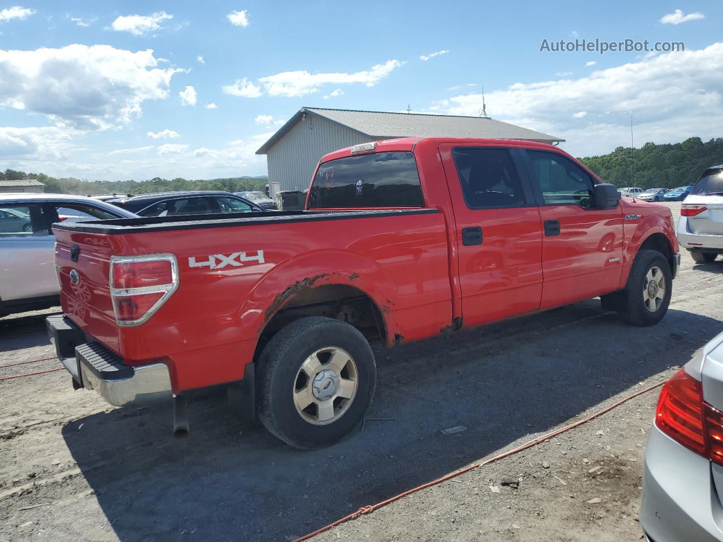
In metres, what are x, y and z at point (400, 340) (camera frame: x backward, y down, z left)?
(-3.76, 0.50, -0.28)

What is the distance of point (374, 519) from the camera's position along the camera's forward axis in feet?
8.61

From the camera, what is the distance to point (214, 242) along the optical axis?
2812 millimetres

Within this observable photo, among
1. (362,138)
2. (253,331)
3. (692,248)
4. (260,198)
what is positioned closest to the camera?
(253,331)

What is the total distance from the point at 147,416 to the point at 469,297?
2.62 meters

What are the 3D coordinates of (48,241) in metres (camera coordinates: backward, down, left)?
(-6.53, -0.37, 3.95)

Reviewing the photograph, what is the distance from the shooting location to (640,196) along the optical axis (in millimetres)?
48781

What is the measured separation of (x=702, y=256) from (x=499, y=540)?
9509 millimetres

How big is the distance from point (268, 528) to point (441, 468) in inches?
41.9

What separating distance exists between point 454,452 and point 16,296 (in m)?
5.75

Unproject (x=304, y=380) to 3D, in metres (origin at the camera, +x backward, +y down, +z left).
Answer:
(-3.26, 0.69, 0.36)

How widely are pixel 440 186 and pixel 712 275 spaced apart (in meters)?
7.12

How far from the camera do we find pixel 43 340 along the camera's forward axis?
620 cm

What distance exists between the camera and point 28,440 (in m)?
3.60

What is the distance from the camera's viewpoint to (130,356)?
2.71 metres

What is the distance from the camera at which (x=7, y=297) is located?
20.6 feet

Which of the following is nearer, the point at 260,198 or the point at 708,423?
the point at 708,423

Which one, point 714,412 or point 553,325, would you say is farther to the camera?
point 553,325

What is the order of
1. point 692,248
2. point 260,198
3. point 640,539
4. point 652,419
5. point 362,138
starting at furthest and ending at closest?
point 260,198, point 362,138, point 692,248, point 652,419, point 640,539

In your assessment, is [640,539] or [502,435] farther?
[502,435]

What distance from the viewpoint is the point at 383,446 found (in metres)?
3.35

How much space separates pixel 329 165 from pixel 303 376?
2.55 m

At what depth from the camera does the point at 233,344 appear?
9.70 feet
